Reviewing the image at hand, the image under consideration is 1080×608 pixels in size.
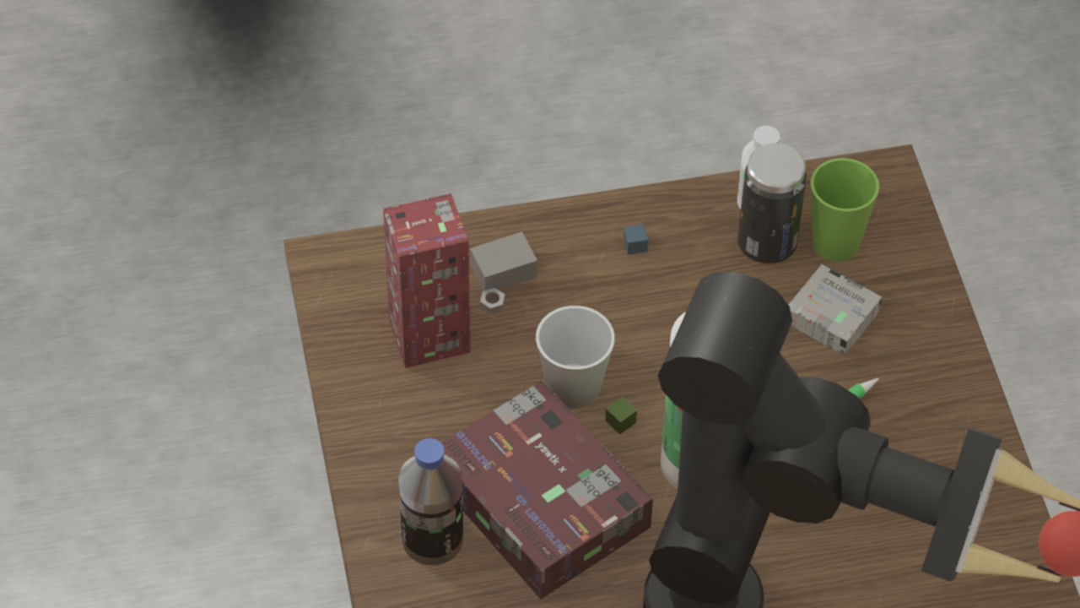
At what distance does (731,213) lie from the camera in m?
3.268

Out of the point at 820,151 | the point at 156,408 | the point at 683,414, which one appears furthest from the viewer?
the point at 820,151

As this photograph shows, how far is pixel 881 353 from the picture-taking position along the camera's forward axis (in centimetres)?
314.8

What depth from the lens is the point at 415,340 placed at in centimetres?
309.2

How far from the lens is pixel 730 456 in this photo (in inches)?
104.25

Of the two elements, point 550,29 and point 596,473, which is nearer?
point 596,473

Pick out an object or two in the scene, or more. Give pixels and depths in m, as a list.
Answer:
- cup (841, 207): 3.232 m
- box (428, 279): 3.010 m

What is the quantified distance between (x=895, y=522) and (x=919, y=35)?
1.764m

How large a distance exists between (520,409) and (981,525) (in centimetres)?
51.8

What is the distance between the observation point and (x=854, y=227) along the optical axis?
124.66 inches

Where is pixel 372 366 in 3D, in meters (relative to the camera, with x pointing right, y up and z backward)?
(-0.190, -0.070, -3.130)

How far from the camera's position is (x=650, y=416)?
3092 millimetres

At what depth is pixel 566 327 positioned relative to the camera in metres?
3.085

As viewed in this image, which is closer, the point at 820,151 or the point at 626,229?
the point at 626,229

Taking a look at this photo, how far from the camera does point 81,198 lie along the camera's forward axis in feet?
14.400

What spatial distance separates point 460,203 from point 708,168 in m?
0.404

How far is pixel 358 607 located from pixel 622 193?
639mm

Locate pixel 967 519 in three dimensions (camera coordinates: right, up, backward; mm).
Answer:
(403, -204, -2612)
